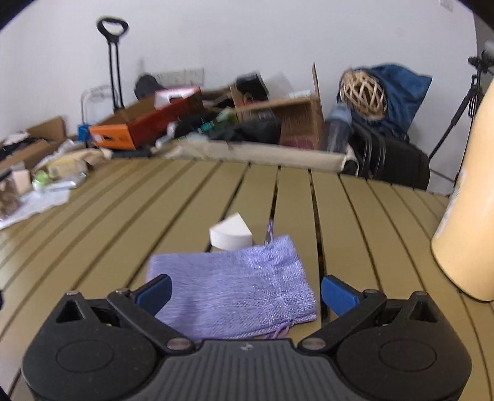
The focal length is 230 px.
Q1. Does the white paper wedge measure less than 7 cm from side to side?
A: Yes
B: No
A1. A

Q2. For the white paper wedge and the lilac woven pouch, which is farther from the camera?
A: the white paper wedge
B: the lilac woven pouch
A2. A

Q3. what is distance of the slatted table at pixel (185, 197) to the camera
A: 21.4 cm
B: 33.2 cm
A3. B

